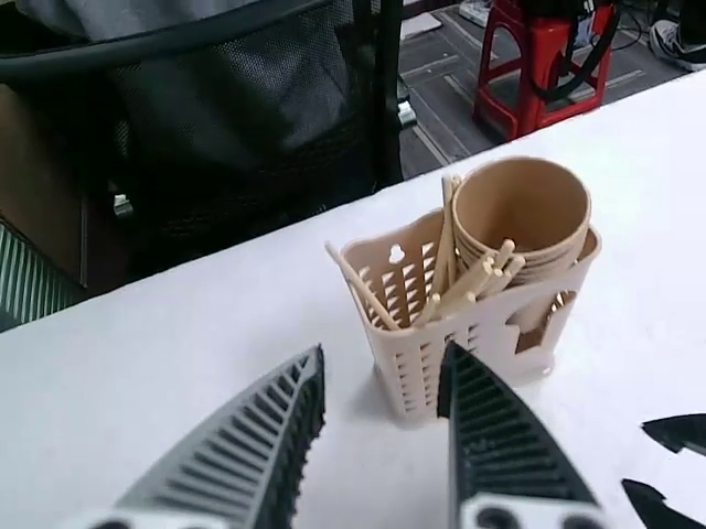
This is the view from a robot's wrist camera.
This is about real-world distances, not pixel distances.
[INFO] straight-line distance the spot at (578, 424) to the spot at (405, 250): 193 mm
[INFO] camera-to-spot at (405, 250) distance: 338 mm
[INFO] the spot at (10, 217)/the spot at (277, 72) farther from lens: the spot at (10, 217)
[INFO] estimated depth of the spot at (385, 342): 288 mm
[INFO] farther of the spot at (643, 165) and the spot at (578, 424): the spot at (643, 165)
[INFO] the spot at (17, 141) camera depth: 1149 mm
